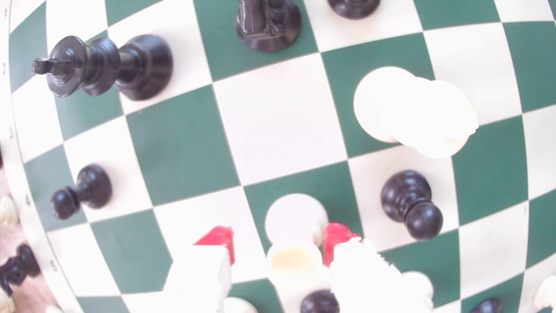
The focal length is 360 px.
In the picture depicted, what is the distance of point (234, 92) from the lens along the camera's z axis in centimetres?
11.7

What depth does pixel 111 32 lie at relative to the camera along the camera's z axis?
11.4 cm

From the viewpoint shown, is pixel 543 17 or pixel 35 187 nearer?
pixel 543 17

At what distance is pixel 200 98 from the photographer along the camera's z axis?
0.118 meters

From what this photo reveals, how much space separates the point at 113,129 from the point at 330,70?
8.4cm

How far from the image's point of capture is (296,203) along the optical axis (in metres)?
0.117

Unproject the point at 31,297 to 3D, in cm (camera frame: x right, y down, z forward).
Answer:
(-17.0, 8.7, 15.0)

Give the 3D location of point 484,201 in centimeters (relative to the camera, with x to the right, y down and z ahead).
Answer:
(7.5, 1.5, 12.1)

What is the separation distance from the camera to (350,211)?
124 millimetres

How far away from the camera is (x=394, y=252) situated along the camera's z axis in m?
0.127

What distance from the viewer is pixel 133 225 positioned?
0.130m

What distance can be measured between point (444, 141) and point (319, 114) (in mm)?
59

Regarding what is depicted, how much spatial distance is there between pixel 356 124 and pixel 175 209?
73 millimetres

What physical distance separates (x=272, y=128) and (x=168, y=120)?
0.038 metres

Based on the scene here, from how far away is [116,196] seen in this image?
0.128m

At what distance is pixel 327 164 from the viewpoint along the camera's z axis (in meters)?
0.121

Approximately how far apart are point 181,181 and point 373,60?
80mm

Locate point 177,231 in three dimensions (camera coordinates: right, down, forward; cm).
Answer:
(-4.4, 2.6, 12.9)

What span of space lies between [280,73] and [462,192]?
79mm
